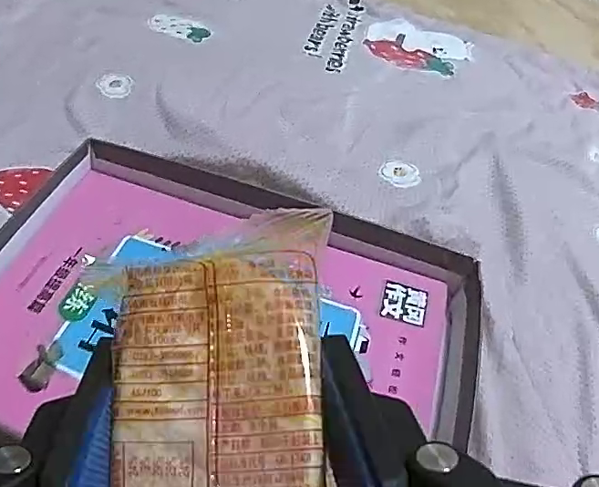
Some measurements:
- Can you tell if the spot at 57,329 is more than 50 cm away from the camera? Write 1 for yes and 0 for no.
- 0
- Can you tell if the spot at 215,224 is more than 20 cm away from the camera? Write 1 for yes and 0 for no.
- 1
- Can you tell if the spot at 8,340 is more than 70 cm away from the camera? Write 1 for yes and 0 for no.
- 0
- Can you tell if the spot at 372,182 is more than 70 cm away from the camera? Write 1 for yes and 0 for no.
- 0
